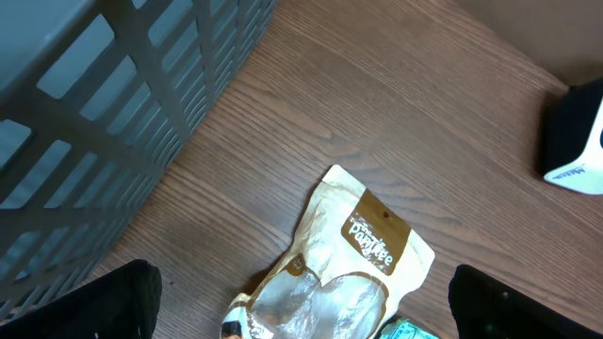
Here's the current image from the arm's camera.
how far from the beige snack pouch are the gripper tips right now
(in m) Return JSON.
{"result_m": 0.214}
